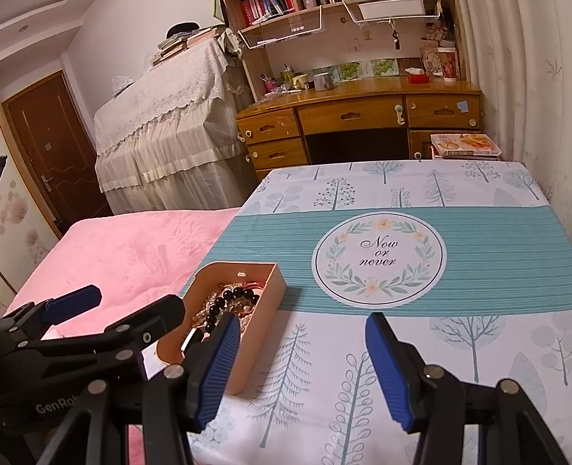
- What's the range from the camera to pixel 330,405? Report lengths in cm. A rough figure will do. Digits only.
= 24
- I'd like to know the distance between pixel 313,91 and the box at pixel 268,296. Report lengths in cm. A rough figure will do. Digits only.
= 128
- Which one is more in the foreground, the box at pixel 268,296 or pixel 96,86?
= box at pixel 268,296
